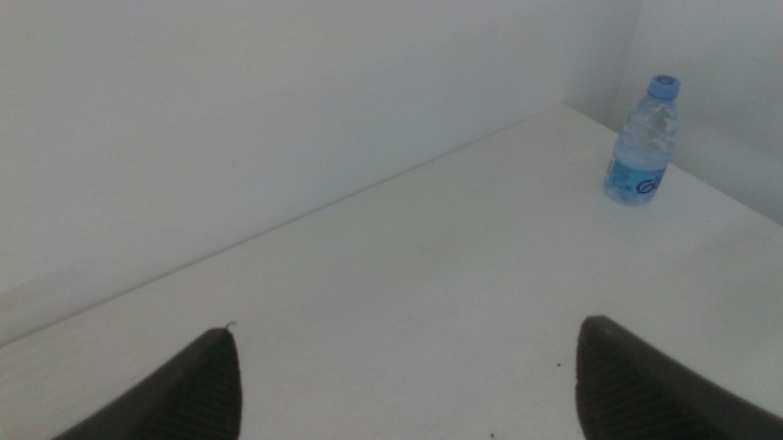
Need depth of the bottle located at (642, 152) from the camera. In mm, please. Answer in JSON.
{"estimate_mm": 654}
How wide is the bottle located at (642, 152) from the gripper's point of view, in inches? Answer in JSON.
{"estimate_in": 2.4}
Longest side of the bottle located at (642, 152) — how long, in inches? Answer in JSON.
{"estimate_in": 6.3}
